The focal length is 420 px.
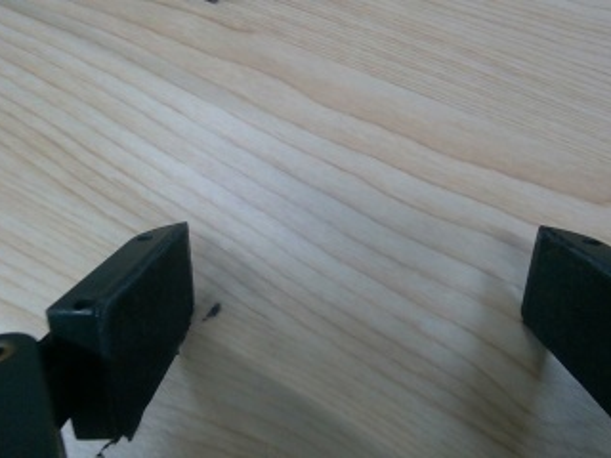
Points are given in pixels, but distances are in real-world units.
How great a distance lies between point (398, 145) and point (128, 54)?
0.100 m

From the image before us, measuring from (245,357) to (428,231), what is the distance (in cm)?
5.8

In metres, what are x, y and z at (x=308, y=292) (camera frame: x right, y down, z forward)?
(0.001, 0.016, 0.104)

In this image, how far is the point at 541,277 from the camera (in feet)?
0.273

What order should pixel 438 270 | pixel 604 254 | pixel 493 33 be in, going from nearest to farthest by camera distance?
pixel 604 254
pixel 438 270
pixel 493 33

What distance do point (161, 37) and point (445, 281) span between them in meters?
0.129

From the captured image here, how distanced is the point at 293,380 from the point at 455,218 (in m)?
0.061

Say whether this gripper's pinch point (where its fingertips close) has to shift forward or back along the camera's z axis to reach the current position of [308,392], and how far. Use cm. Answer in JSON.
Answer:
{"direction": "back", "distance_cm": 1.8}

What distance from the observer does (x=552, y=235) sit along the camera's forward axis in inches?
3.21

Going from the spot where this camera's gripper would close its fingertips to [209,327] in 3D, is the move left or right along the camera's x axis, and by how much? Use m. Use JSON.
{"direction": "left", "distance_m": 0.035}

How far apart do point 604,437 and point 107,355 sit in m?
0.101

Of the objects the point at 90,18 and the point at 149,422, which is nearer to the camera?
the point at 149,422

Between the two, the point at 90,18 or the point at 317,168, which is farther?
the point at 90,18

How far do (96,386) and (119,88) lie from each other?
0.108 metres

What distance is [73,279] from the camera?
0.354 feet

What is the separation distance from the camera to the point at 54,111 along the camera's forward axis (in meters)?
0.135

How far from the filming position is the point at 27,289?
10.7 cm

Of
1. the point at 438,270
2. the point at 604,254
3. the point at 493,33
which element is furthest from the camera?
the point at 493,33

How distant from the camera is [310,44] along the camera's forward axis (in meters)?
0.147

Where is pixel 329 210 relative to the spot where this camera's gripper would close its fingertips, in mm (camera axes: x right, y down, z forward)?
(-5, -14, 3)

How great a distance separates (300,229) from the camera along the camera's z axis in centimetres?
11.3

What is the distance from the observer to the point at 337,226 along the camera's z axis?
11.3cm

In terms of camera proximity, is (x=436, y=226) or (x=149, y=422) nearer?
(x=149, y=422)

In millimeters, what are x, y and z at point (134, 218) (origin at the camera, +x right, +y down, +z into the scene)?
(-47, -3, 116)

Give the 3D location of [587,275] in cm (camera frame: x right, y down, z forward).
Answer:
(5.0, 0.8, 7.2)

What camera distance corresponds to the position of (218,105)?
5.28 inches

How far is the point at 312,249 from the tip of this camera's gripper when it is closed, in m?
0.011
